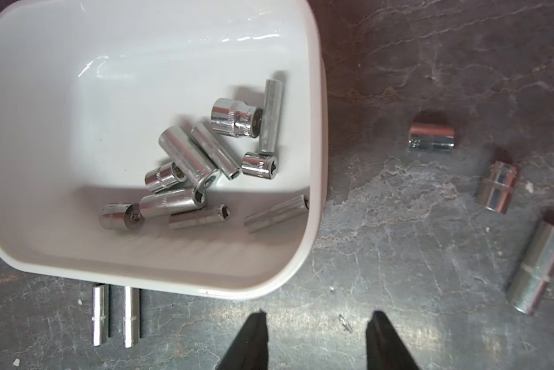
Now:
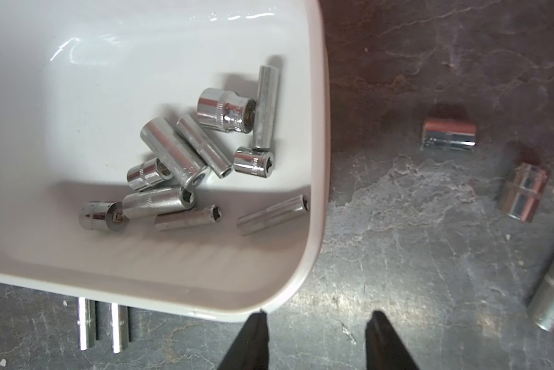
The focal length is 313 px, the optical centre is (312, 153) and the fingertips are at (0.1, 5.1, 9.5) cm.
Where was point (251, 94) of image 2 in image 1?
[258, 103]
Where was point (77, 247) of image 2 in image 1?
[97, 243]
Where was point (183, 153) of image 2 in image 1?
[196, 157]
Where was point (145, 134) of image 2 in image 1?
[163, 140]
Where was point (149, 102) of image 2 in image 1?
[166, 113]
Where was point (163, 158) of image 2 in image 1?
[178, 161]
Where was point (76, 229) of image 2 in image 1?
[96, 228]
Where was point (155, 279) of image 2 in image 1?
[168, 267]
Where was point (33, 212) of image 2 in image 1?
[58, 212]
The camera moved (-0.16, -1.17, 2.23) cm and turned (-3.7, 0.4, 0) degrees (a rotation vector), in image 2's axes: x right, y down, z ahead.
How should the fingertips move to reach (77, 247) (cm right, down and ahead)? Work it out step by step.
Same point in image 1: (97, 243)
Lens distortion: small
With the camera's turn undone = (97, 243) rotated by (3.7, -0.4, 0) degrees = (97, 222)
Shift in y = 222 - 247 = -25 px
Pixels from centre = 222 - 153 = 69 px
Depth = (focal length * move down - pixels from centre * move ahead) / shift = (313 * (-1.17) - 69 * 2.23) / (-25) = (-366.21 - 153.87) / (-25) = -520.08 / (-25) = 20.8 cm
Right of the camera ≈ -15.6 cm
Down from the camera ≈ 5.8 cm
From the fingertips = (right, down, depth) - fingertips = (-15.6, 5.8, 20.8) - (0.1, 5.1, 9.5) = (-15.7, 0.7, 11.3) cm
Would closing now pinch that exact spot? no
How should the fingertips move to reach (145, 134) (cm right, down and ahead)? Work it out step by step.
Same point in image 1: (163, 140)
Lens distortion: small
With the camera's turn undone = (163, 140) rotated by (3.7, -0.4, 0) degrees = (160, 120)
Shift in x = 160 - 145 = 15 px
Pixels from centre = 160 - 312 = -152 px
Depth = (focal length * move right - pixels from centre * move ahead) / shift = (313 * (-0.16) - (-152) * 2.23) / 15 = (-50.08 - (-338.96)) / 15 = 288.88 / 15 = 19.3 cm
Right of the camera = (x - centre x) * depth / focal length = (145 - 312) * 19.3 / 313 = -10.3 cm
Down from the camera = (y - centre y) * depth / focal length = (134 - 153) * 19.3 / 313 = -1.2 cm
From the fingertips = (right, down, depth) - fingertips = (-10.3, -1.2, 19.3) - (0.1, 5.1, 9.5) = (-10.4, -6.3, 9.8) cm
Would closing now pinch that exact spot? no
